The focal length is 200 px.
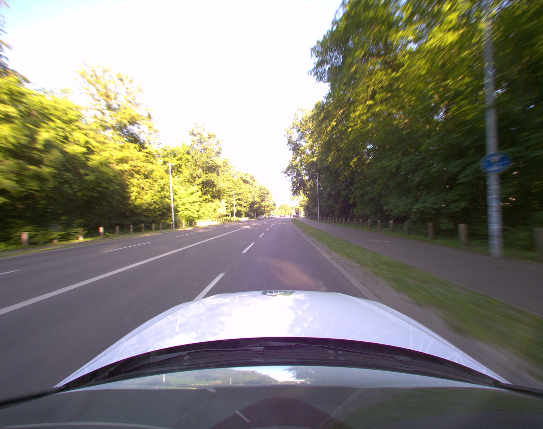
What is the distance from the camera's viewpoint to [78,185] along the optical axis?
41.5 ft

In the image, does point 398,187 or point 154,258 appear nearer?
point 154,258

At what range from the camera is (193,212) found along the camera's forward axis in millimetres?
34615

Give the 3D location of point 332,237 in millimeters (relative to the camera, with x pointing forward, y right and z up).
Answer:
(12916, 3657, -1530)

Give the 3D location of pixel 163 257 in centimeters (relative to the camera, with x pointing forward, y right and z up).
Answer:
(744, -409, -162)

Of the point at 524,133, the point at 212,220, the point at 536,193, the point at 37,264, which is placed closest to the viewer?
the point at 524,133

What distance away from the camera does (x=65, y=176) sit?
11750 mm

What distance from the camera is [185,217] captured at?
35.6 metres

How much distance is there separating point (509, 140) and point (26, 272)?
630 inches

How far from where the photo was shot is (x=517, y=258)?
5779 mm

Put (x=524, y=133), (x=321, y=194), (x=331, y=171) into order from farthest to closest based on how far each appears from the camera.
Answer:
1. (x=321, y=194)
2. (x=331, y=171)
3. (x=524, y=133)

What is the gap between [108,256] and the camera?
7.94 m

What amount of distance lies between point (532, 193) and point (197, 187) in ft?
145

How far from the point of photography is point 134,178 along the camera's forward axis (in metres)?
23.9

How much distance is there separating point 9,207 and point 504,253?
22241 millimetres

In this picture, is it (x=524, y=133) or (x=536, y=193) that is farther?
(x=536, y=193)

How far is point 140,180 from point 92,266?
18789 millimetres

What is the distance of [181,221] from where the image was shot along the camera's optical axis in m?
32.0

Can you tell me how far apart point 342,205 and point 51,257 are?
23293 mm

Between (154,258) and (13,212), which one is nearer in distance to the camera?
(154,258)

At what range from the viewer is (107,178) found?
13554 millimetres

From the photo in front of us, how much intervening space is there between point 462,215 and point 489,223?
12.3 feet

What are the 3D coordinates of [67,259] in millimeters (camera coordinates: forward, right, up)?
(7346, -7506, -1658)
